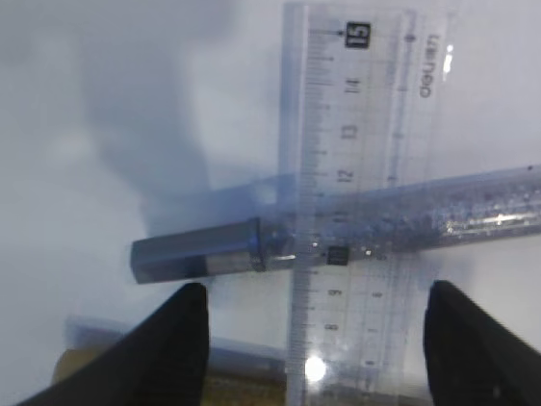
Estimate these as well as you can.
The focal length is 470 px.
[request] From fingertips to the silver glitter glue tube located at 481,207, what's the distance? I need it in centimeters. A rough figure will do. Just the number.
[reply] 5
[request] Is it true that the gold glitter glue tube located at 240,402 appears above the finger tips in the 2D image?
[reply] no
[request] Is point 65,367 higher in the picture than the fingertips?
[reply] no
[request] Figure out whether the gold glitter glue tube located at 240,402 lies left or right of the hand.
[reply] left
